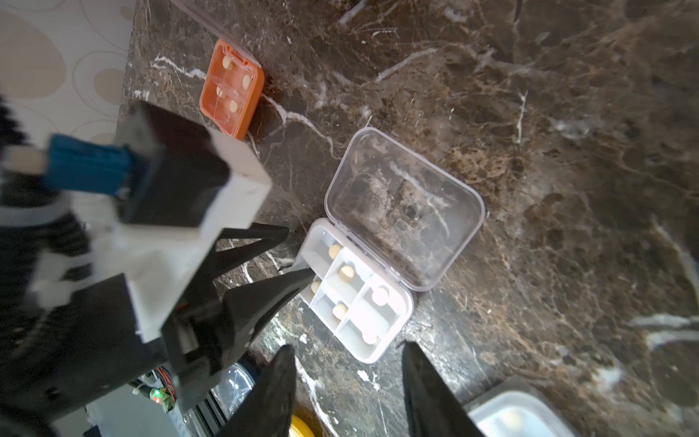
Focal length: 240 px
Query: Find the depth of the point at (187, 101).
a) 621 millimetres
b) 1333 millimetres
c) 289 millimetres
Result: c)
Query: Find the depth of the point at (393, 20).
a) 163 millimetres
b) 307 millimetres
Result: a)
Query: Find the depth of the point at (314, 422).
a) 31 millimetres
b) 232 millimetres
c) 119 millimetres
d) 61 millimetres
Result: b)
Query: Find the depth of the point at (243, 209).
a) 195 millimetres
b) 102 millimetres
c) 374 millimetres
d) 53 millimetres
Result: b)
